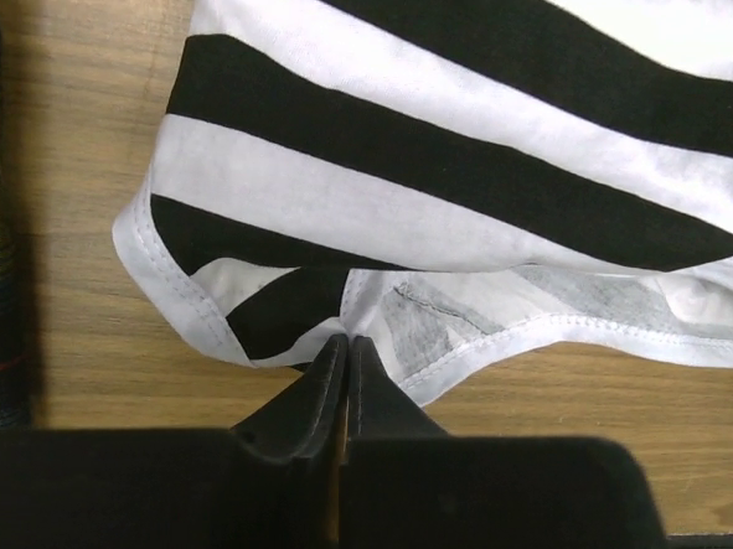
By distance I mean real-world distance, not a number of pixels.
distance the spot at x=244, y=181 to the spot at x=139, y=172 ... 4.4 cm
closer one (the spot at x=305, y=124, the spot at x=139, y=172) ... the spot at x=305, y=124
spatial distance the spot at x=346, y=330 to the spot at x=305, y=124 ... 6.9 cm
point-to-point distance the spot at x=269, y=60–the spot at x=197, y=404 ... 11.1 cm
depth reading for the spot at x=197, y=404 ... 16.2 cm
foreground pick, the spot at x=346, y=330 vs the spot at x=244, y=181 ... the spot at x=244, y=181
